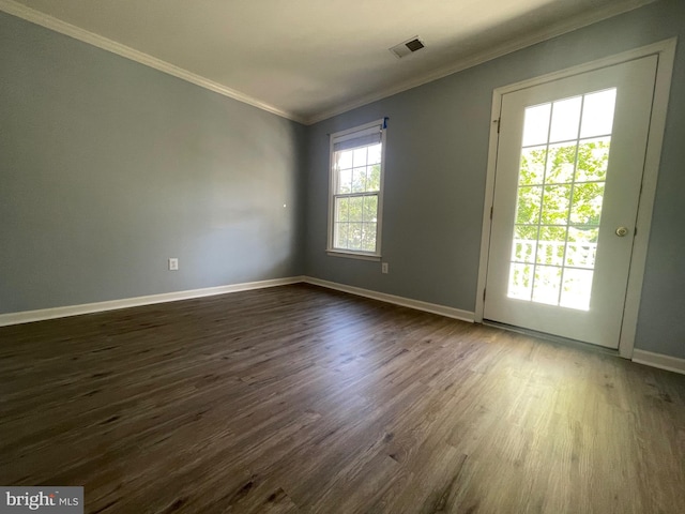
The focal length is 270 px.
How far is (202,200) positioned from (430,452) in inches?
128

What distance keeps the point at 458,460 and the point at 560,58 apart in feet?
9.42

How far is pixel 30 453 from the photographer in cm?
98

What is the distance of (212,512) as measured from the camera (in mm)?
785

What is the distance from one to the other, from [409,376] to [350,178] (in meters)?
2.82

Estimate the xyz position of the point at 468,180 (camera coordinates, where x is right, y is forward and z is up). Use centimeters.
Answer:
(122, 259, 74)

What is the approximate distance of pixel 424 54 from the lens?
2.49 m

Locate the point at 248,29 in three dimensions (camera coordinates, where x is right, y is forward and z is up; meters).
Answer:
(-0.78, 2.23, 1.91)

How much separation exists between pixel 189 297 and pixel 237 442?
2514mm

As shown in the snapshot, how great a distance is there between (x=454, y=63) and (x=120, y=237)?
369 cm

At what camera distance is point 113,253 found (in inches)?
102

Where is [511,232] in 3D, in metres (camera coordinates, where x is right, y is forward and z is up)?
(1.50, 2.36, 0.21)

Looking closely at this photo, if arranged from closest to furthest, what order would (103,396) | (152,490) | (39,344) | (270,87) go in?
1. (152,490)
2. (103,396)
3. (39,344)
4. (270,87)

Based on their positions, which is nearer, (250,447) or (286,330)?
(250,447)

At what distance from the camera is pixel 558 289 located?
217 cm

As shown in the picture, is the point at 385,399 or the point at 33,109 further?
the point at 33,109

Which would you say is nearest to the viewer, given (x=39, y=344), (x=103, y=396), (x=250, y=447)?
(x=250, y=447)

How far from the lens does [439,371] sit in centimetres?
168

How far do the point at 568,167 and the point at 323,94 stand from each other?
106 inches

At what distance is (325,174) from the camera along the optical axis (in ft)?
13.1

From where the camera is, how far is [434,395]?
56.0 inches

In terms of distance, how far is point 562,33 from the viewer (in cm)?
207

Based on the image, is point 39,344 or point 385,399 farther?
point 39,344
